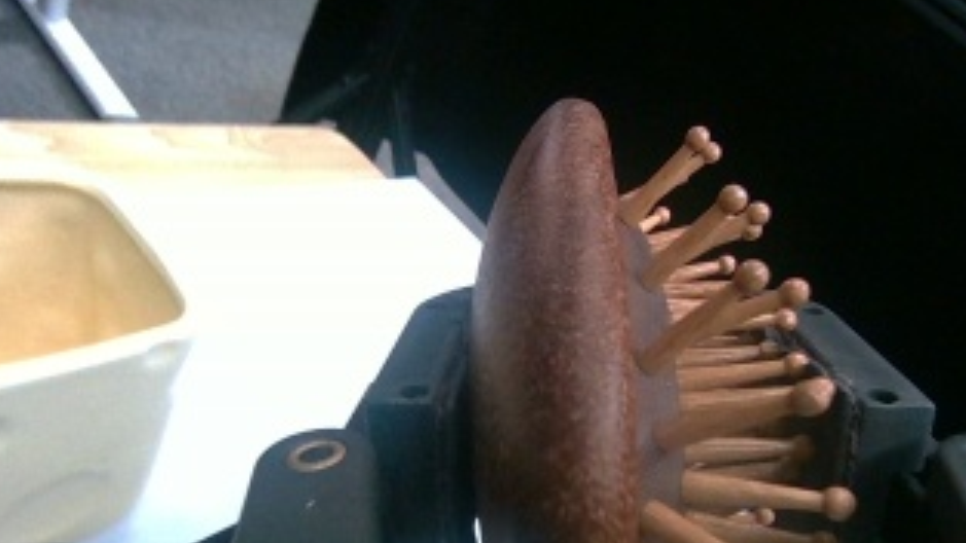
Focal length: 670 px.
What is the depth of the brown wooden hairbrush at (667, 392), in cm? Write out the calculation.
Physical size ≈ 4.4 cm
Endpoints: (473, 395), (834, 391)
Size in the image = √((834 − 473)² + (395 − 391)²) = 361 px
Distance = focal length × physical size / size in the image = 670 × 4.4 / 361 = 8.2 cm
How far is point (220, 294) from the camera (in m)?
0.357
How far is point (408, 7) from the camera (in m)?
1.304
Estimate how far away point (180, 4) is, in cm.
179.9
